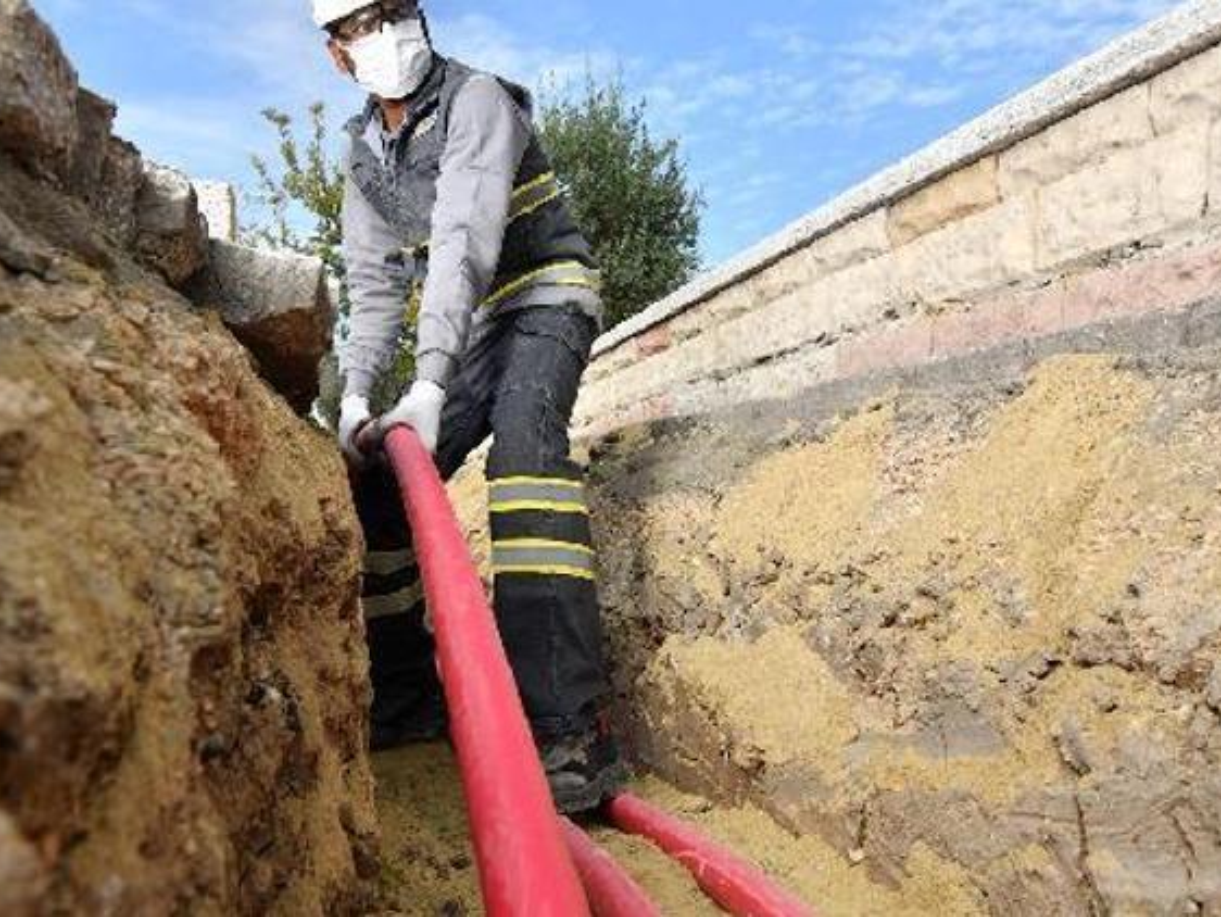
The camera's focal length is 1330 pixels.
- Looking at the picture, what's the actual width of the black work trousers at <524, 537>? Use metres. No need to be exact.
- about 0.40 m
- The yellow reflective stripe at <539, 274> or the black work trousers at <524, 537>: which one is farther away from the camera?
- the yellow reflective stripe
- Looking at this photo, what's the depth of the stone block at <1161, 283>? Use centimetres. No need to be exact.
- about 237 cm
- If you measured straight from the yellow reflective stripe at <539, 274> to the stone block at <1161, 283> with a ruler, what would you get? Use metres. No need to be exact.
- about 1.12 m
